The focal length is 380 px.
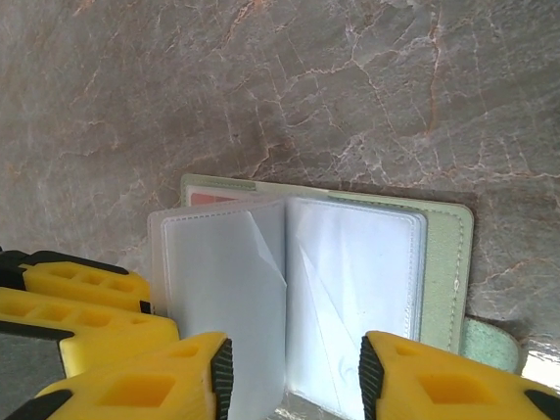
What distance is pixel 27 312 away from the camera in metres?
0.129

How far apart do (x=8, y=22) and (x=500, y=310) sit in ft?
1.485

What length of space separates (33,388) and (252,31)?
0.535 feet

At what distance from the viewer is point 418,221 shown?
0.136 m

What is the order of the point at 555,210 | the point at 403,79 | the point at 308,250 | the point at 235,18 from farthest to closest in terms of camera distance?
1. the point at 235,18
2. the point at 308,250
3. the point at 403,79
4. the point at 555,210

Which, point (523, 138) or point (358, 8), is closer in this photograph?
point (523, 138)

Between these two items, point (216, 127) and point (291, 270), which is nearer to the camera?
point (291, 270)

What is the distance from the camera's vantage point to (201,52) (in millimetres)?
205

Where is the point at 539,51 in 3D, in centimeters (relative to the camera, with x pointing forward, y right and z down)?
(11.2, 7.9, -4.8)

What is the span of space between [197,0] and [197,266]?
0.143 metres

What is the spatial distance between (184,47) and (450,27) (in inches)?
5.64

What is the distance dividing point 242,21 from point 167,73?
64 mm

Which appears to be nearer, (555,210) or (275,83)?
(555,210)

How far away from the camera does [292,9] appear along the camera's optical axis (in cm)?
16.5

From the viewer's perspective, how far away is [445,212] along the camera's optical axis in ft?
0.445

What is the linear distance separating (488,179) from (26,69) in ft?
1.286

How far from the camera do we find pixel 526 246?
0.122 meters

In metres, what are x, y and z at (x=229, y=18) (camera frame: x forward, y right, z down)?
(0.188, -0.025, -0.095)

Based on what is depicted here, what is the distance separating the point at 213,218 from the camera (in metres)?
0.148

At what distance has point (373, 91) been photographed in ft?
0.482

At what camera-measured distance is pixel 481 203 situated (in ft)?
0.422

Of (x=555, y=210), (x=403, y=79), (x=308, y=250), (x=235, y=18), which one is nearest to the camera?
(x=555, y=210)

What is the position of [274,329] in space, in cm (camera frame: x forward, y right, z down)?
(17.4, -0.2, 5.4)
